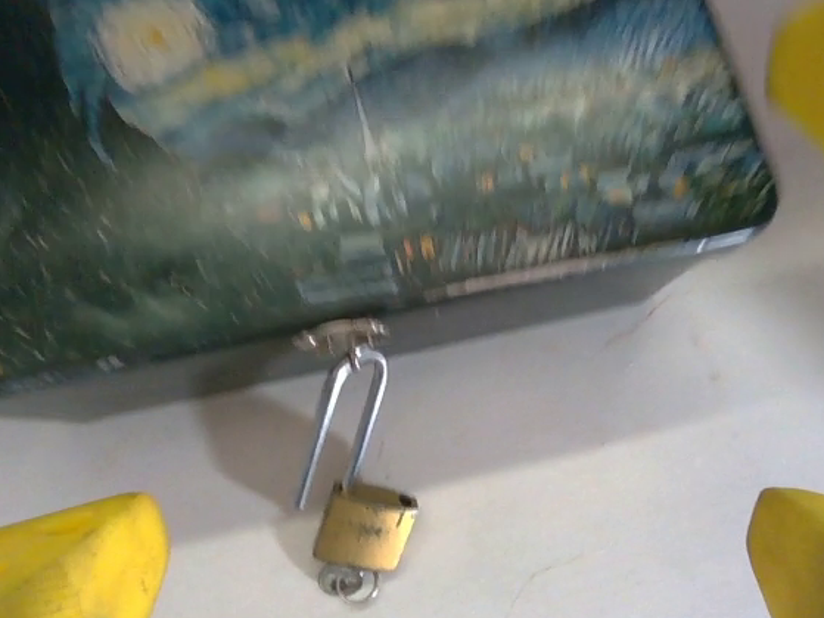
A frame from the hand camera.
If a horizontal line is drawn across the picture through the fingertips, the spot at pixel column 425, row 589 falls below it.
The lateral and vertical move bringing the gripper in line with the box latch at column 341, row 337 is 28 millimetres left and 1 millimetre up.
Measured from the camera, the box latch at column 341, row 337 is 143 millimetres away.
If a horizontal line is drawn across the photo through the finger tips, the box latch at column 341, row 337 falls above it.
